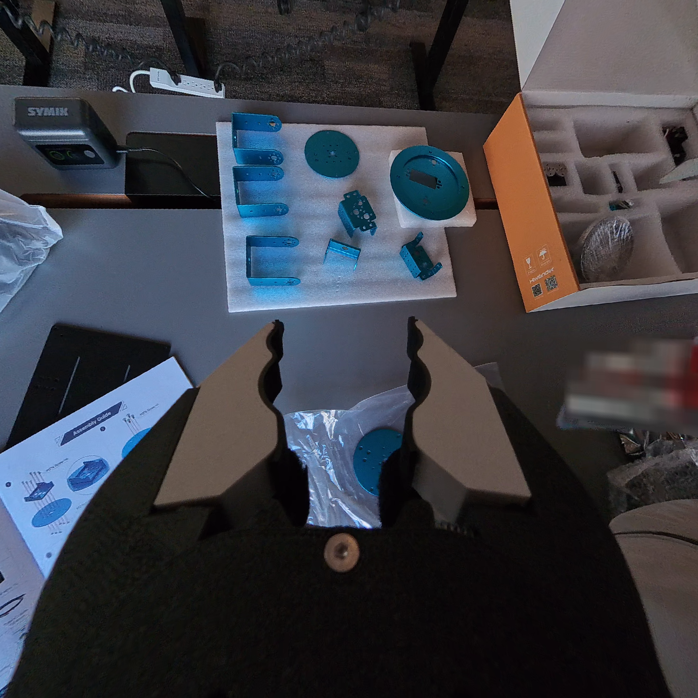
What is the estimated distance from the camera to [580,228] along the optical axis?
410mm

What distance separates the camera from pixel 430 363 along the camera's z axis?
4.02 inches

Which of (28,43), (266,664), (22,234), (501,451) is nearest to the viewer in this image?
(266,664)

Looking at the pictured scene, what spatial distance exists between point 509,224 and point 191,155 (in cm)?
46.9

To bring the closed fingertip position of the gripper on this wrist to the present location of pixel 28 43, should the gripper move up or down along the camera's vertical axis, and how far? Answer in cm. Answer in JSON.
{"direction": "up", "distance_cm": 112.7}

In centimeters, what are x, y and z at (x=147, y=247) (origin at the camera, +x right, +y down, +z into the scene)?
(-25.6, -13.0, 37.2)

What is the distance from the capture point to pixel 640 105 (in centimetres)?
44.6

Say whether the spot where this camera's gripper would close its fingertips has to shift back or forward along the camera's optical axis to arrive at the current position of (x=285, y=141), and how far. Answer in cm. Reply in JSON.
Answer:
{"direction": "forward", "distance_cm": 26.9}

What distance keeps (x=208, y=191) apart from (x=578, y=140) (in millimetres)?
567

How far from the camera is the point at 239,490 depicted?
6.4 centimetres

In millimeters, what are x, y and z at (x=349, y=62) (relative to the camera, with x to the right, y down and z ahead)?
(3, -1374, 1404)

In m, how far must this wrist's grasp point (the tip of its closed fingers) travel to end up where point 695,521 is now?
0.384

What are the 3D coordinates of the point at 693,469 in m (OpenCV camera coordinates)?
(0.430, 0.151, 0.366)

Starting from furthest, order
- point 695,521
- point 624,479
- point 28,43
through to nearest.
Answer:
1. point 28,43
2. point 624,479
3. point 695,521

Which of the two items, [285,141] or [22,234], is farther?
[285,141]

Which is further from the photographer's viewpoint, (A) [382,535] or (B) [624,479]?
(B) [624,479]

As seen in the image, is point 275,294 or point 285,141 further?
point 285,141

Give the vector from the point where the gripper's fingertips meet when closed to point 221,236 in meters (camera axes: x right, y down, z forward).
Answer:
(-0.169, -0.135, 0.236)

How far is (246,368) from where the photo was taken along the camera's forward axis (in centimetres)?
9.9

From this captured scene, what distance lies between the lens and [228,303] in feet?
1.214

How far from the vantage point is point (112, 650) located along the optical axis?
40 mm

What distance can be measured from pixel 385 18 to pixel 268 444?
2.214 m

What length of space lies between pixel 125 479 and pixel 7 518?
404 millimetres

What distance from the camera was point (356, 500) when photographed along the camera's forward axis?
355 millimetres

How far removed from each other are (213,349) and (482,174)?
484 mm

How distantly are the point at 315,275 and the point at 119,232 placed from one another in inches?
9.92

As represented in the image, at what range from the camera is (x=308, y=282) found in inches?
15.37
